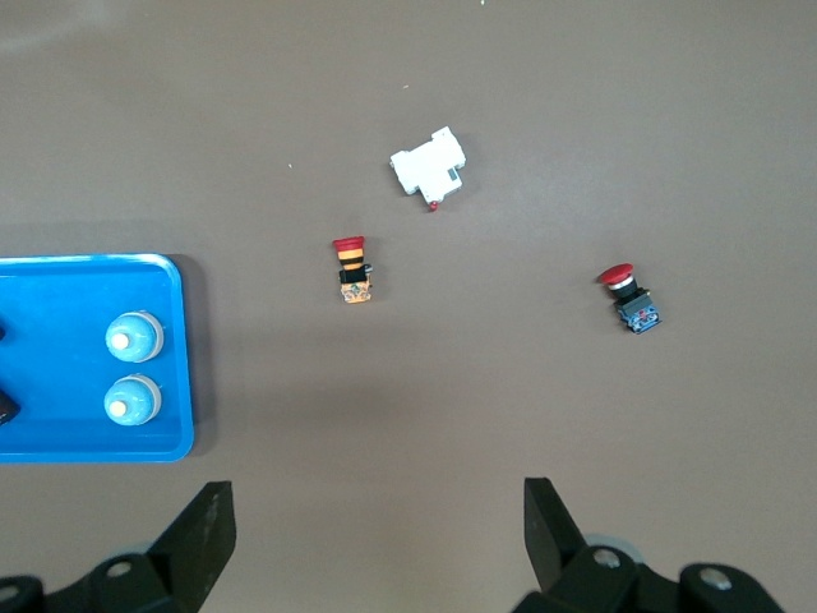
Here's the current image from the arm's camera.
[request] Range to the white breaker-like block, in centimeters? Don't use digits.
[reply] fifty-six centimetres
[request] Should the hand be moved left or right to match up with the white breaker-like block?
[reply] right
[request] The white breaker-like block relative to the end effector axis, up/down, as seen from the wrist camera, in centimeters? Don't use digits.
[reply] up: seventeen centimetres
